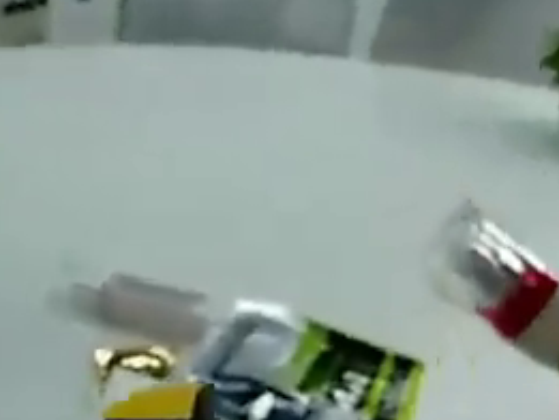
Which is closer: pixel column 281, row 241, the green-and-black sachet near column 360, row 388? the green-and-black sachet near column 360, row 388
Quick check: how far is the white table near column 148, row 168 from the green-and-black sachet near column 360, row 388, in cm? approximately 36.5 cm
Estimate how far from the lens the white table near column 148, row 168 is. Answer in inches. approximately 21.3 in
